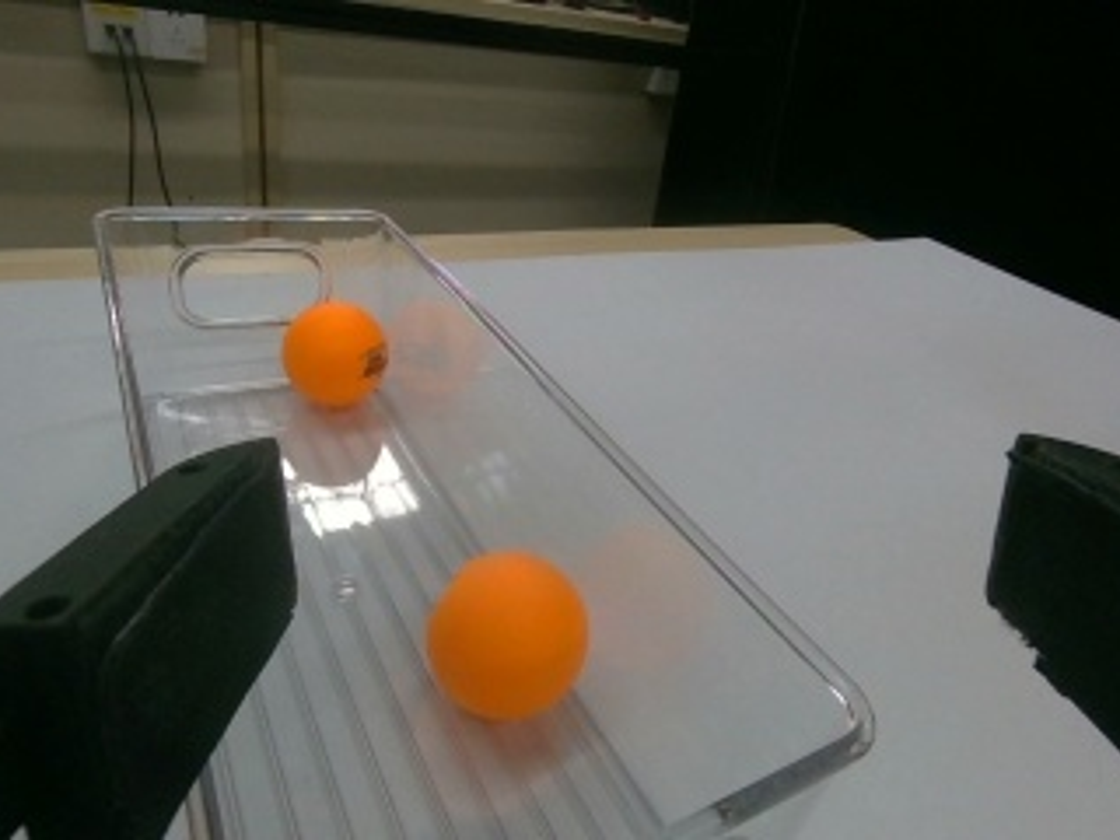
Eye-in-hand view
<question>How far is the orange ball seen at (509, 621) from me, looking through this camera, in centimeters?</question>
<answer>approx. 17.8 centimeters</answer>
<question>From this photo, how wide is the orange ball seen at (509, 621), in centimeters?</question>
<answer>approx. 3.9 centimeters</answer>
